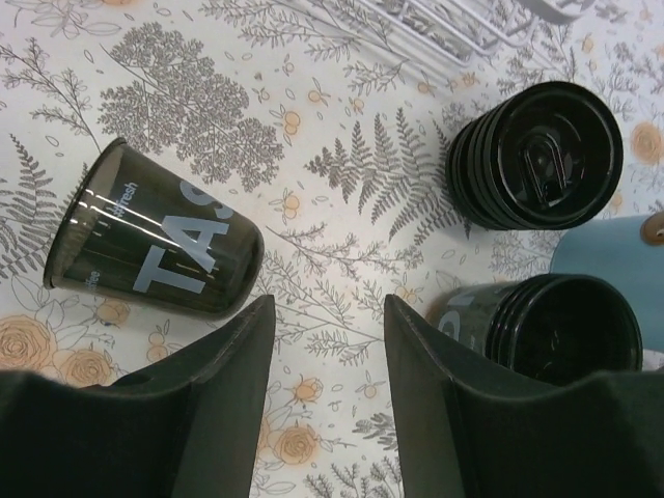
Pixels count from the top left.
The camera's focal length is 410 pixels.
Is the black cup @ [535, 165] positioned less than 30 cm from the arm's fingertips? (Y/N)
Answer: Y.
